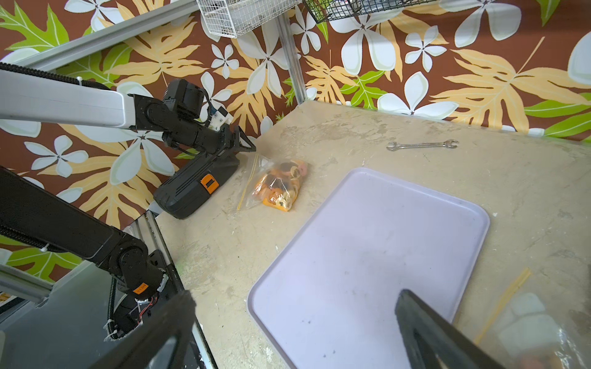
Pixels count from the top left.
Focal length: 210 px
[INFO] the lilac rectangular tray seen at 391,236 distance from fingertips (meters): 0.339
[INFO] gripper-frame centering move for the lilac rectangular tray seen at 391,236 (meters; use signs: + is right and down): (0.176, 0.163)
